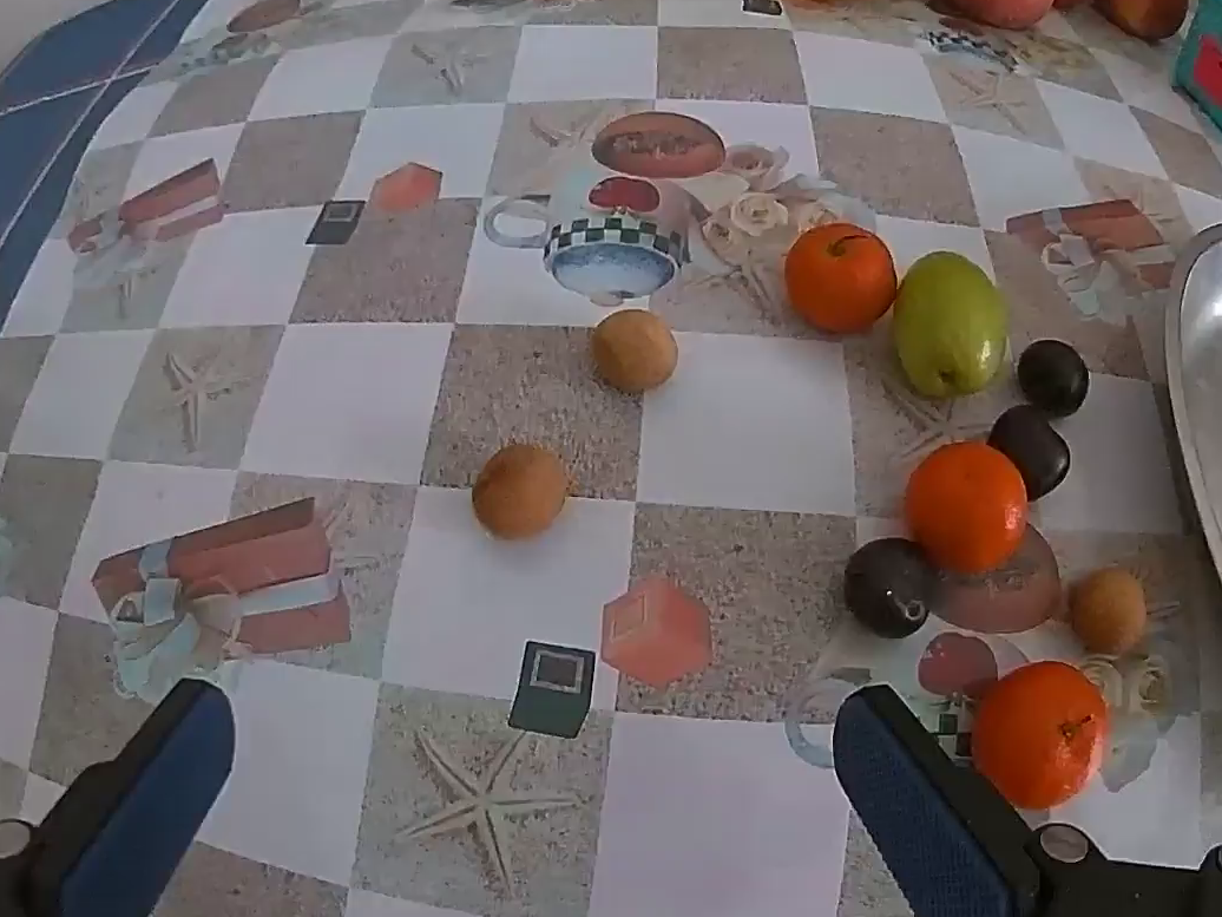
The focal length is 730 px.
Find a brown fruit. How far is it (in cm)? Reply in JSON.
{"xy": [524, 480], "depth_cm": 19.5}
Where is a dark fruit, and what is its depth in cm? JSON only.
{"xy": [891, 582], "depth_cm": 17.0}
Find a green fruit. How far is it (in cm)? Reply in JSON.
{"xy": [950, 310], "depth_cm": 18.4}
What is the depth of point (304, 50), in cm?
33.6
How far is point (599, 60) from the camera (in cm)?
29.7
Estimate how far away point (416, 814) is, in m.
0.182
